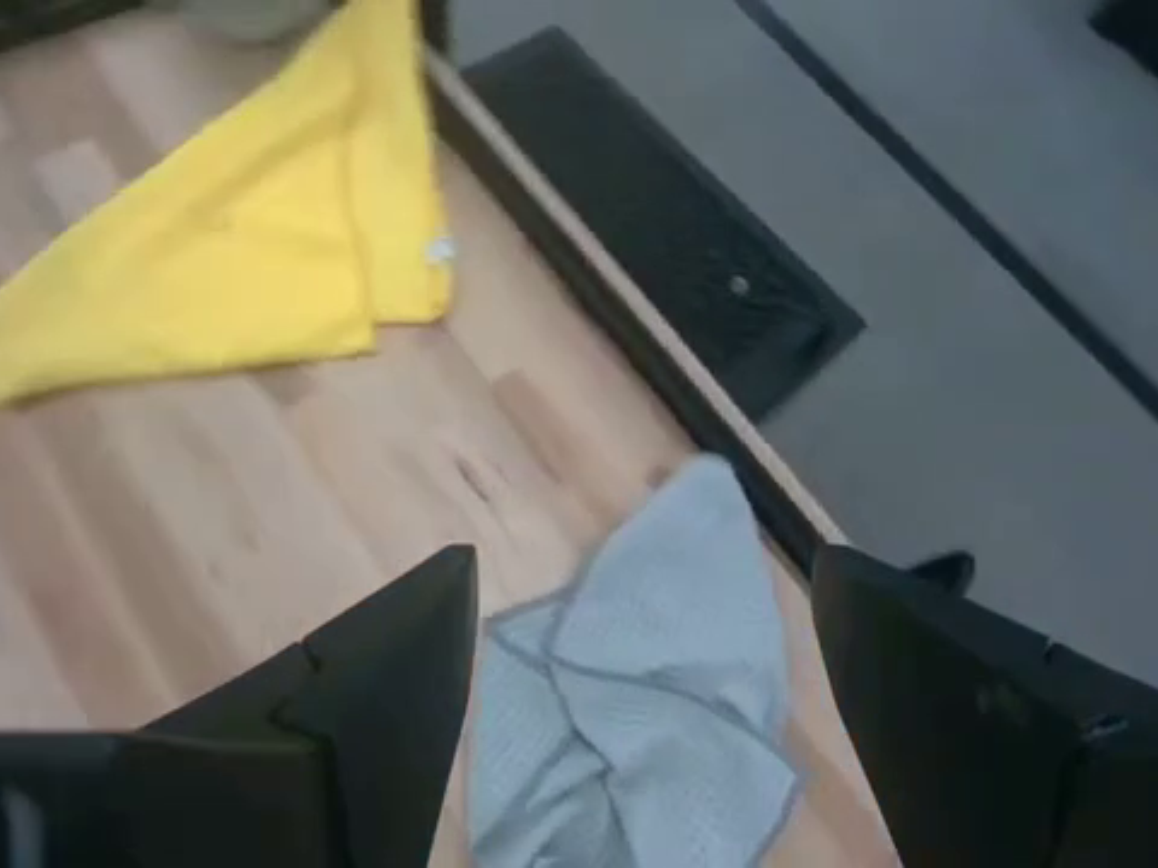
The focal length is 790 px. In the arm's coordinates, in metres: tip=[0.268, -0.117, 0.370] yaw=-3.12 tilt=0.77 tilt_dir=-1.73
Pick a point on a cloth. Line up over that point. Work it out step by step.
Cloth: at (630, 772)
Spot straight below the gripper: (476, 720)
Offset right in the image ≈ 0.088 m
Offset up in the image ≈ -0.029 m
Image right, in the arm's axes = (cos(yaw), sin(yaw)) = (cos(-3.12), sin(-3.12)) = (-1.000, -0.022)
Image up, in the arm's axes = (-sin(yaw), cos(yaw)) = (0.022, -1.000)
Move = offset right · image right + offset up · image up = 0.088 · (-1.000, -0.022) + (-0.029) · (0.022, -1.000) = (-0.089, 0.027) m
Goal = tip + move = (0.268, -0.117) + (-0.089, 0.027) = (0.179, -0.090) m
Distance to move = √((-0.089)² + 0.027²) = 0.093 m
Lined up already (within 0.02 m)? 0.093 ≥ 0.02, so no
